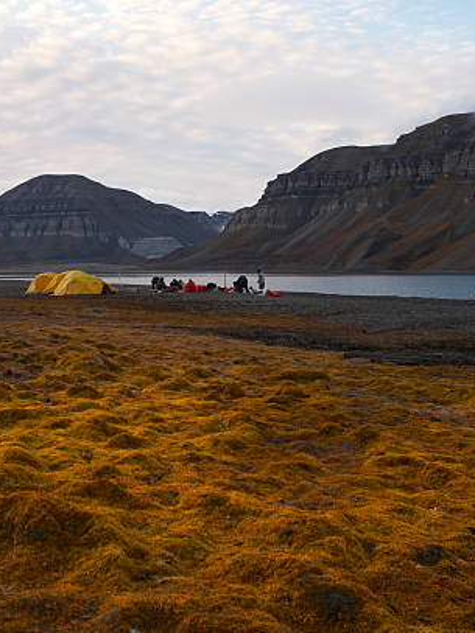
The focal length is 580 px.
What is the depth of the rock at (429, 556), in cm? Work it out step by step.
Edges: (415, 555), (444, 555)
Physical size ≈ 29.4 cm
Size in pixels = 444 − 415 = 29 px
Distance = focal length × physical size / size in pixels = 580 × 29.4 / 29 = 588.0 cm
